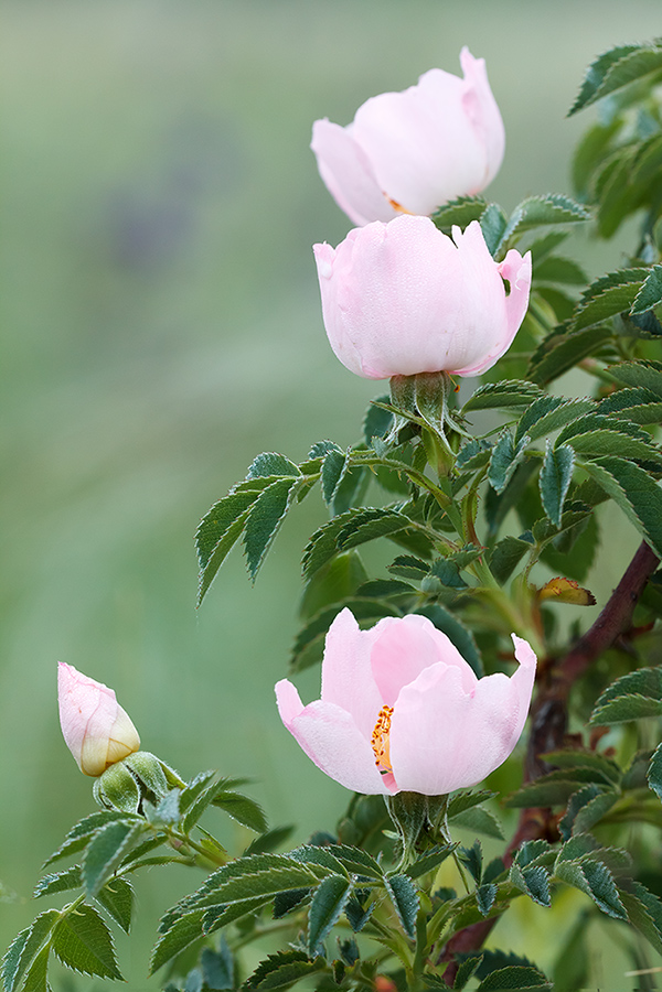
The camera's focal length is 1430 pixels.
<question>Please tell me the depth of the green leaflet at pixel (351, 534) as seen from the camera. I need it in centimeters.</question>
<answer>27.8 cm from the camera.</answer>
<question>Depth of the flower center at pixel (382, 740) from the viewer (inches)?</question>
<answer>11.1 in or so.</answer>
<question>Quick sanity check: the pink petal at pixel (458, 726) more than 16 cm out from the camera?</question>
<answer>yes</answer>
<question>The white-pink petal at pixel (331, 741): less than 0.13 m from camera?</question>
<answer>no</answer>
